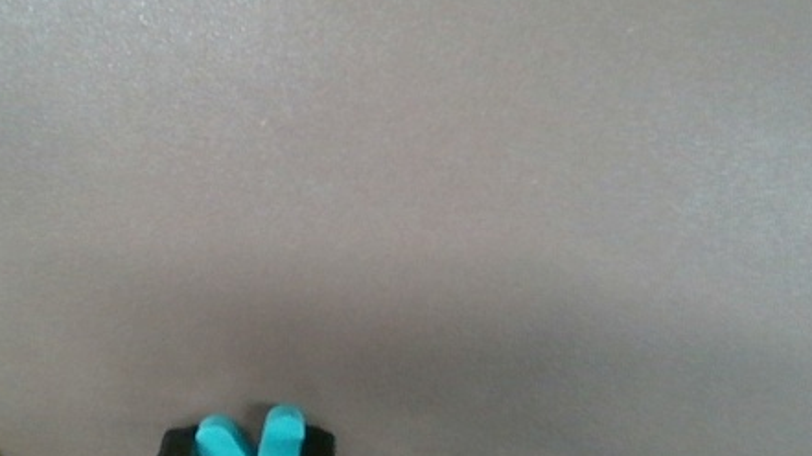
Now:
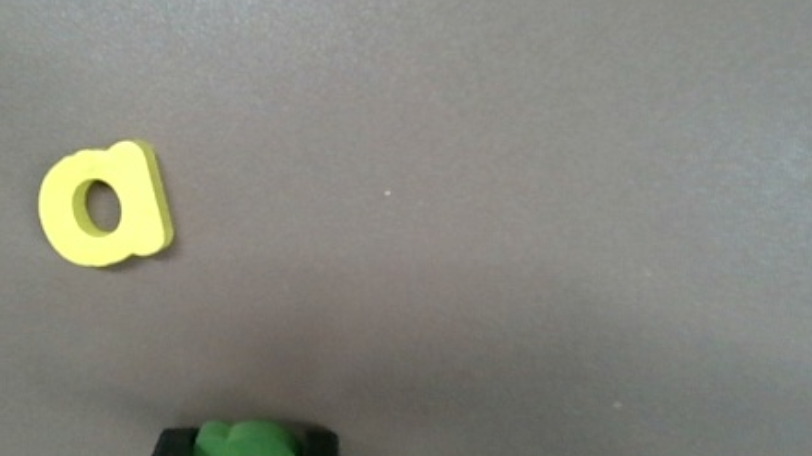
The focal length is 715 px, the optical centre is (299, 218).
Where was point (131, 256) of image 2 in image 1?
out of view
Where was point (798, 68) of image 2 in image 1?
[590, 324]
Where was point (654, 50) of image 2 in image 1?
[457, 318]
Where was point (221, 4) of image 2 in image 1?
[44, 307]
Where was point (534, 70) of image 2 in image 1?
[347, 346]
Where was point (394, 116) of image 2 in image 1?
[220, 398]
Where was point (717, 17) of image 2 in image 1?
[512, 283]
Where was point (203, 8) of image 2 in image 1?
[27, 311]
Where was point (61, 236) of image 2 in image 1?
out of view
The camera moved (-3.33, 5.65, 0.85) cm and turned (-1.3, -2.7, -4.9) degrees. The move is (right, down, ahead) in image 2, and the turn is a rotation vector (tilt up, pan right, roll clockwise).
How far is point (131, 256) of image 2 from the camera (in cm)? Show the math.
Same point in image 1: out of view, so can't triangulate
Estimated depth ≈ 15.6 cm
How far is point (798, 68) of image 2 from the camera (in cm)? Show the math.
Same point in image 1: (590, 324)
Lens distortion: small
Corrected for the turn = (590, 324) rotated by (1.3, 2.7, 4.9) degrees = (619, 336)
Parallax in y = 336 - 68 = 268 px
Pixels from centre = 336 - 218 = 118 px
Depth = (focal length * move down - pixels from centre * move ahead) / parallax = (715 * 5.65 - 118 * 0.85) / 268 = (4039.75 - 100.3) / 268 = 3939.45 / 268 = 14.7 cm
